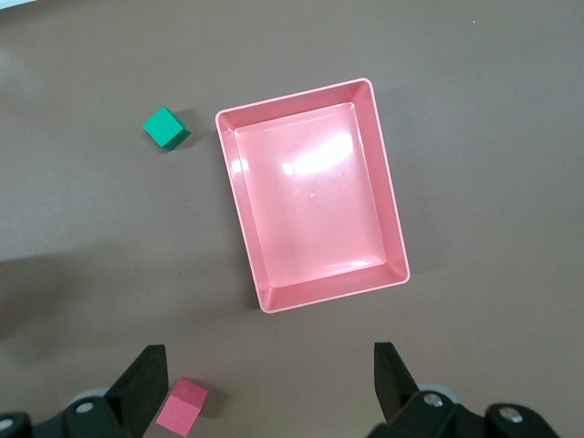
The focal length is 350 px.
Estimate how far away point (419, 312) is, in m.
0.657
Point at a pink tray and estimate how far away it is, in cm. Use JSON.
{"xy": [305, 152], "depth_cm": 62.7}
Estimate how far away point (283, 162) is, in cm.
62.9
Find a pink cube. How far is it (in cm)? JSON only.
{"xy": [181, 410], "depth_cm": 60.4}
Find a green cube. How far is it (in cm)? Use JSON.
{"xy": [165, 127], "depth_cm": 57.8}
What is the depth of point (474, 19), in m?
0.606
